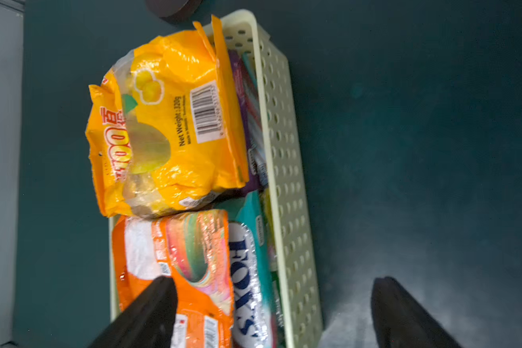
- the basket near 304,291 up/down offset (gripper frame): down 4.6 inches
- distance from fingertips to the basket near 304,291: 5.8 inches
